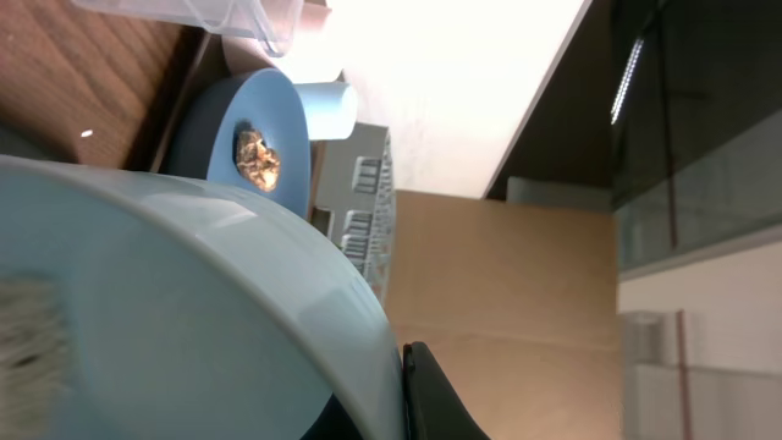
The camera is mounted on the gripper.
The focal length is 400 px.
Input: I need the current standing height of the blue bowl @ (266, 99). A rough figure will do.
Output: In this pose, the height of the blue bowl @ (266, 99) is 5 centimetres.
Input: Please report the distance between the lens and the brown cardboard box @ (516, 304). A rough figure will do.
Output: In camera coordinates, the brown cardboard box @ (516, 304) has a depth of 114 centimetres.
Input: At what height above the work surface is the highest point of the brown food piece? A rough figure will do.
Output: The top of the brown food piece is 3 centimetres above the work surface.
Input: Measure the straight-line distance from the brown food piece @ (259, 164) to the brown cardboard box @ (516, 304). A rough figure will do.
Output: Going straight from the brown food piece @ (259, 164) to the brown cardboard box @ (516, 304) covers 96 centimetres.
